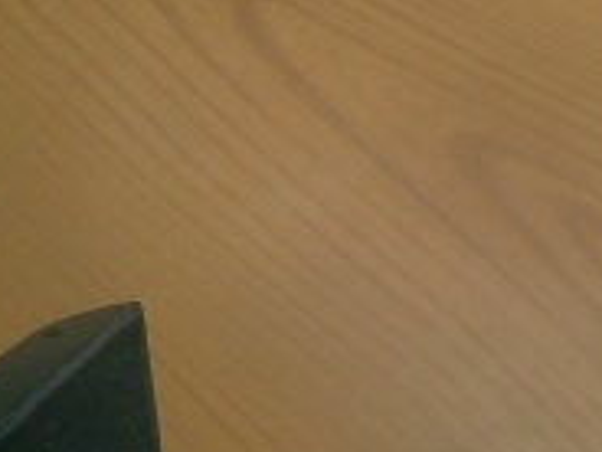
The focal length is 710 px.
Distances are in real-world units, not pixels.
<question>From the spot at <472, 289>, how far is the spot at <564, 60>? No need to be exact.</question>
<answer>approx 3 in</answer>
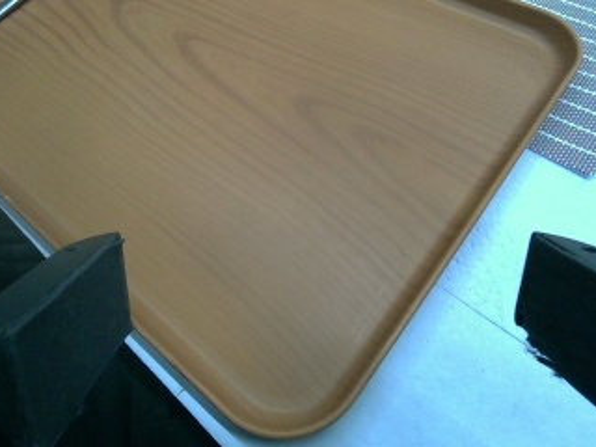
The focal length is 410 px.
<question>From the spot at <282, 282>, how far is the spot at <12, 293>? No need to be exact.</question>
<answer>approx 5 in</answer>
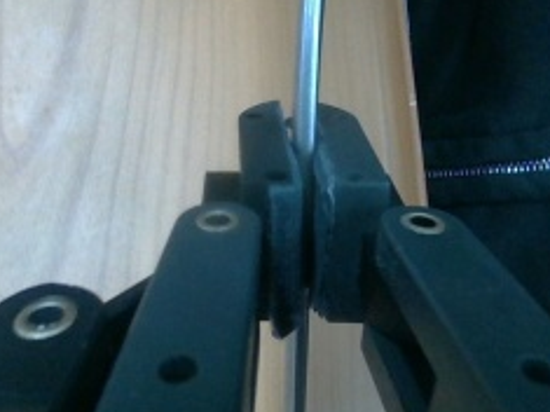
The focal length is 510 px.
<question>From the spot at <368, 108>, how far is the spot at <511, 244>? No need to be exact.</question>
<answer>approx 3 in</answer>
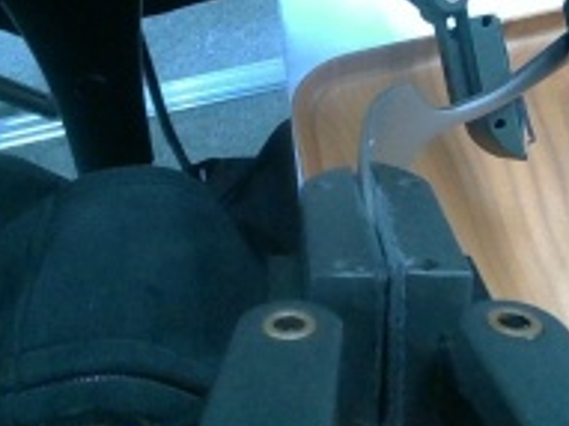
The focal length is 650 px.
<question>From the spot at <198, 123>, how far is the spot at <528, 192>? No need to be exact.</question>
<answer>approx 51 in</answer>
